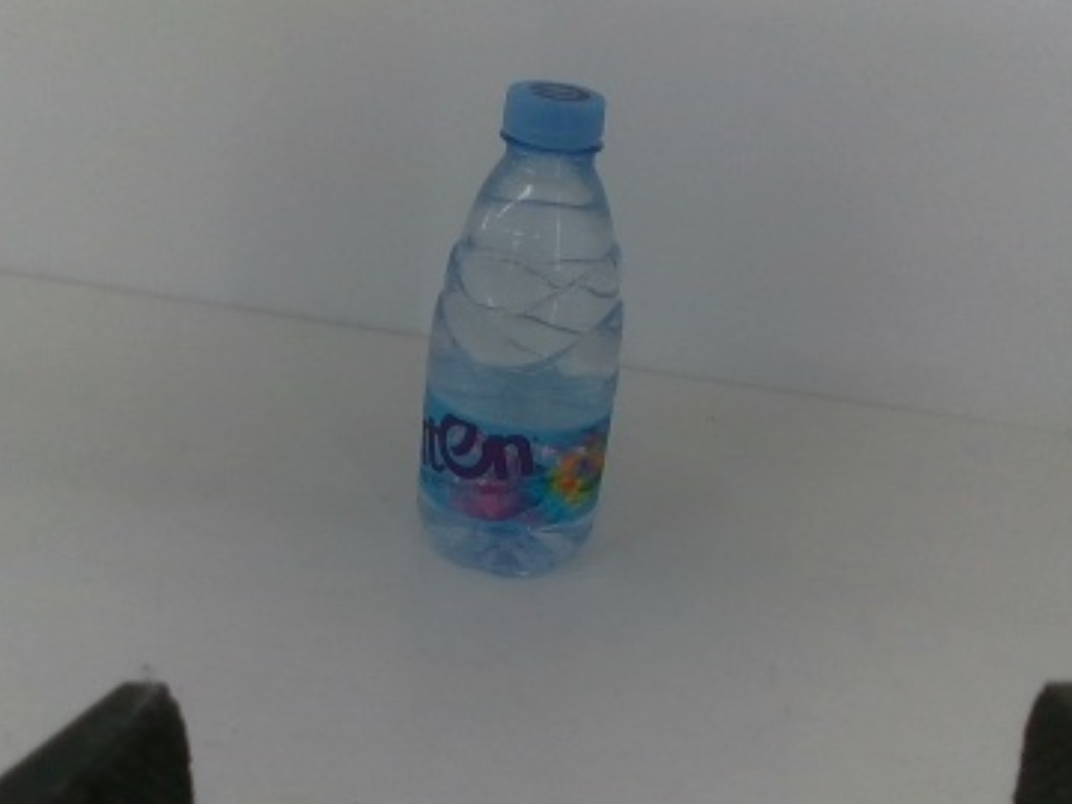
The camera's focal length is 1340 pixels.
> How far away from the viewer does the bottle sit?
426 mm
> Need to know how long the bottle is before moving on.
167 mm
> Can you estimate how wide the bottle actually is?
62 mm
